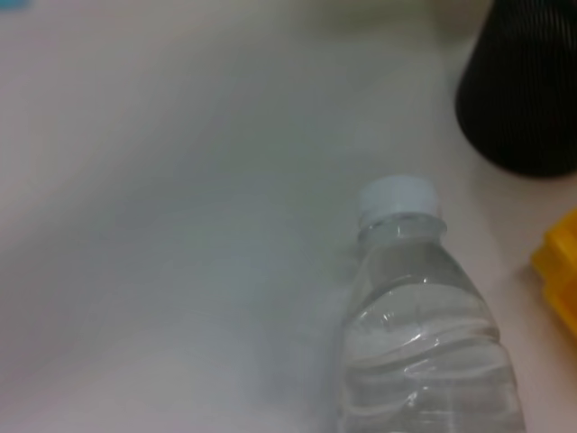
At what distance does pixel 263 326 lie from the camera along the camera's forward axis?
0.820ft

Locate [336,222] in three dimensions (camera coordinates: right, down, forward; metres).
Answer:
(0.021, 0.002, 0.267)

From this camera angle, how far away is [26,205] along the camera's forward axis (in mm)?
276

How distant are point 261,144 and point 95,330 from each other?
0.396 feet

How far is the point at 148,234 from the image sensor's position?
26.8cm

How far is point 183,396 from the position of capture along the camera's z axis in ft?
0.789

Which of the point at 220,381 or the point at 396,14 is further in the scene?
the point at 396,14

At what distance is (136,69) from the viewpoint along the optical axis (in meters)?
0.302

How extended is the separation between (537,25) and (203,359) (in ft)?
0.625

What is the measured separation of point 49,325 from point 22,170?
0.083 metres

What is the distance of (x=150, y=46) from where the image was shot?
30.7 centimetres

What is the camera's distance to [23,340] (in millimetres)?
252

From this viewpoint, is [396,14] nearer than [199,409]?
No

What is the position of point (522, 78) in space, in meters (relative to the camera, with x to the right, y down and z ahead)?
(0.091, -0.056, 0.220)

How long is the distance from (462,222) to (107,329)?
17.4 cm

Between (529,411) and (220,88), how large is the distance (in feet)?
0.708

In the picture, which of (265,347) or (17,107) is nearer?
(265,347)

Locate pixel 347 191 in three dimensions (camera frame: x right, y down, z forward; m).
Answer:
(0.027, -0.013, 0.273)

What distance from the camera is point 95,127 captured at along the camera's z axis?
0.953 ft

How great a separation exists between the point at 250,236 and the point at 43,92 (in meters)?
0.142

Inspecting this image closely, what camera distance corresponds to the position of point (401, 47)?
0.991 feet
